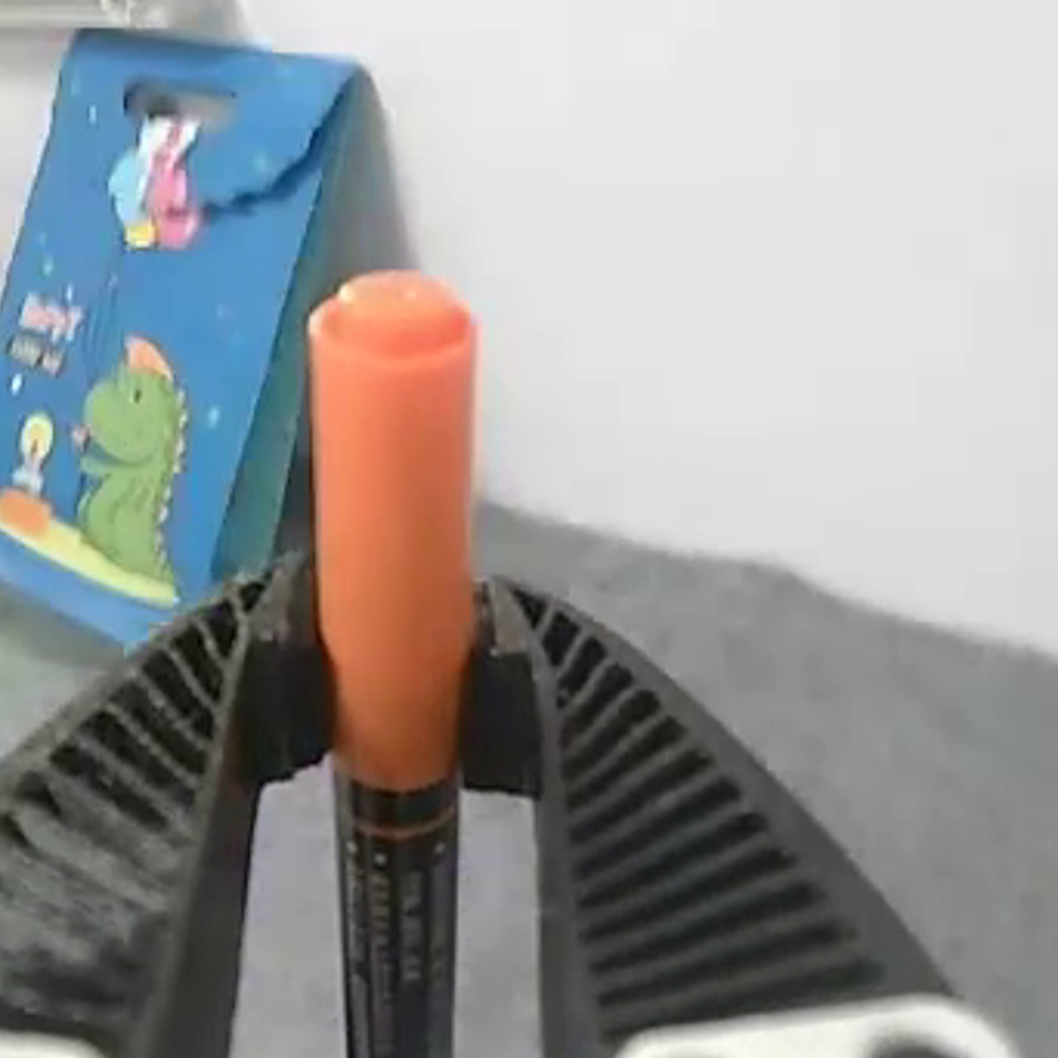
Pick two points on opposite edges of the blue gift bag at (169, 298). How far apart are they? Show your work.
Physical size ≈ 26.8 cm
Edges: (80, 620), (239, 48)
Size in the image = √((239 − 80)² + (620 − 48)²) = 594 px
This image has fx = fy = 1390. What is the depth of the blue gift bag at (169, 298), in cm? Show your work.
Depth = focal length × physical size / size in the image = 1390 × 26.8 / 594 = 62.7 cm
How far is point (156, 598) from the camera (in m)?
0.601
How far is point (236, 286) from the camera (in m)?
0.604
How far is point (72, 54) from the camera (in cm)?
70.0
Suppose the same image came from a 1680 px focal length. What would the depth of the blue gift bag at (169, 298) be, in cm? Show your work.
Depth = focal length × physical size / size in the image = 1680 × 26.8 / 594 = 75.8 cm
